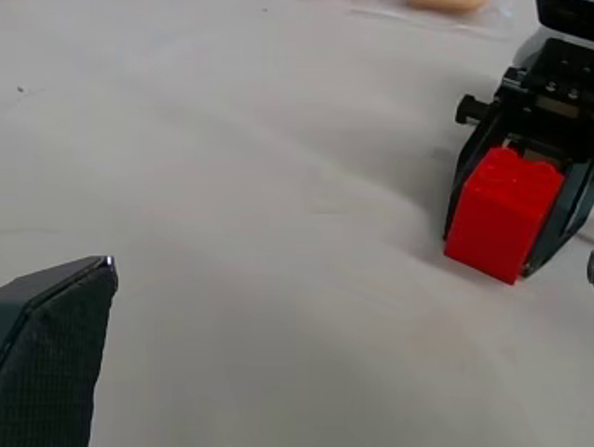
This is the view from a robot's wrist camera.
What is the distance between the spot at pixel [244, 256] and the spot at pixel [504, 146], measured point to point?
A: 12.6cm
B: 6.6cm
=> A: 12.6cm
Distance of the spot at pixel [414, 406] from the lens?
A: 12.6cm
B: 66.0cm
C: 38.0cm
D: 21.9cm
=> D: 21.9cm
What's the distance between the spot at pixel [414, 406] and the spot at pixel [214, 214]?
A: 6.2cm
B: 12.4cm
=> B: 12.4cm
Which one is closer to the lens, the spot at pixel [155, 127] or the spot at pixel [582, 164], in this image?
A: the spot at pixel [582, 164]
B: the spot at pixel [155, 127]
=> A: the spot at pixel [582, 164]
What's the difference between how far the spot at pixel [388, 127] is and how far the spot at pixel [244, 256] is from the camera?
A: 1.4cm
B: 2.8cm
C: 5.4cm
D: 10.6cm
=> D: 10.6cm
